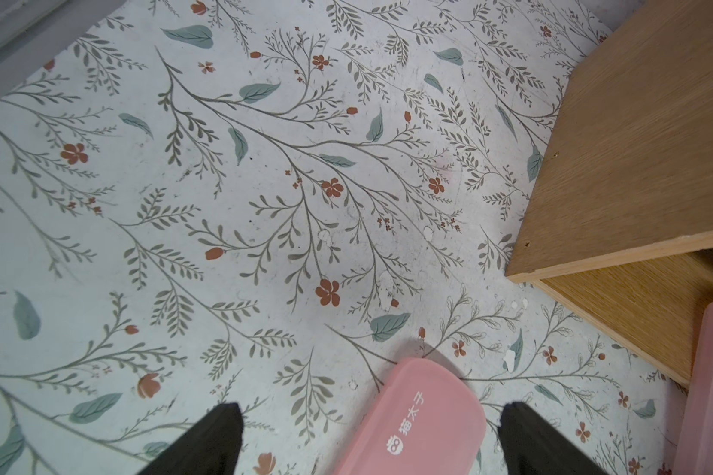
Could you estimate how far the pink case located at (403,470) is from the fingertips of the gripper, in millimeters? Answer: roughly 123 millimeters
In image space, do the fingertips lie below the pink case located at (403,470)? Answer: no
